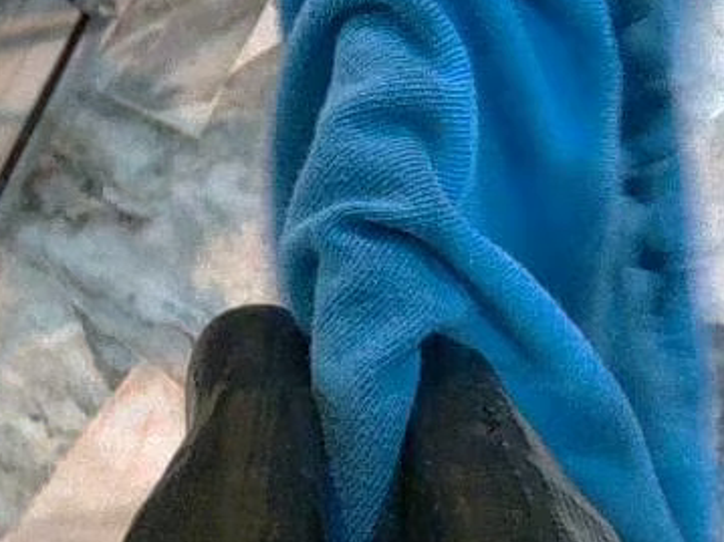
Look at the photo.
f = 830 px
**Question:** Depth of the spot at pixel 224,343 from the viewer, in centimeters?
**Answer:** 7.5

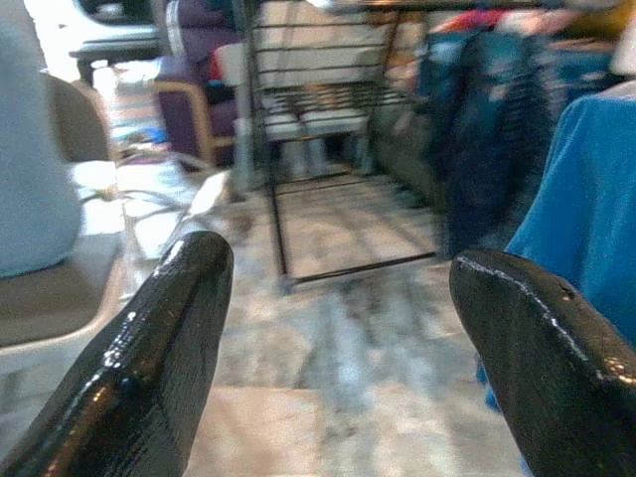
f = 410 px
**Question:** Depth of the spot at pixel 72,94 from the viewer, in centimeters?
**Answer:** 75.1

